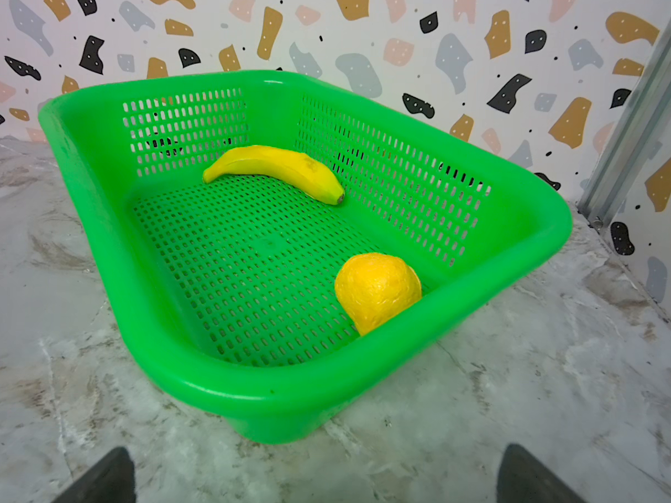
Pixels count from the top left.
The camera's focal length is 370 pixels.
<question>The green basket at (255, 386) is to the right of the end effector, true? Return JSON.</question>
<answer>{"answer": false}</answer>
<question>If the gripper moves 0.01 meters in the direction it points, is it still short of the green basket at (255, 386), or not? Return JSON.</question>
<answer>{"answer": true}</answer>
